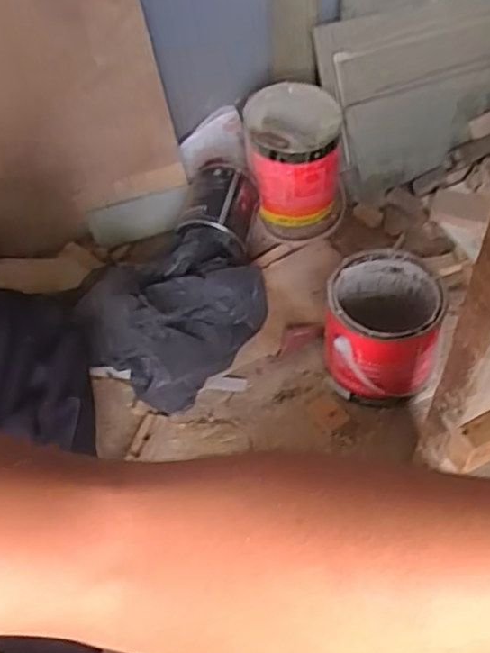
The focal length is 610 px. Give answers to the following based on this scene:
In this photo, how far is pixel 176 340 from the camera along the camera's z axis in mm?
822

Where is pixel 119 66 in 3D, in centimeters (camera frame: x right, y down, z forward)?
(-15.8, -34.5, 92.2)

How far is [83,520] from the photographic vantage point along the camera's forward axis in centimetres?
20.6

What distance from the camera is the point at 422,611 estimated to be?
0.169 meters

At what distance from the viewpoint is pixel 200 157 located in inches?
44.89

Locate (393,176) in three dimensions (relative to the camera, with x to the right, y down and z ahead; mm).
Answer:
(268, -251, 1067)

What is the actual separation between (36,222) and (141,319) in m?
0.309

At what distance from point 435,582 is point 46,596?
0.129 m

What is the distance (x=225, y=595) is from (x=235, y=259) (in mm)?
736

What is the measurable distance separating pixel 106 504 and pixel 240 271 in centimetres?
67.7

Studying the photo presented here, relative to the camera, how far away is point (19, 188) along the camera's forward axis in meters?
0.968

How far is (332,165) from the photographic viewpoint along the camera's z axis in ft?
3.217

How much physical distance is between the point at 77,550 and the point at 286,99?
0.892 m

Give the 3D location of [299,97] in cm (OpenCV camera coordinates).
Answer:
(9.6, -33.8, 97.7)

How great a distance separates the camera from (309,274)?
98.4 cm

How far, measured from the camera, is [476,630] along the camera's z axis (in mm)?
166

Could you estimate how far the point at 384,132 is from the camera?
1054 millimetres
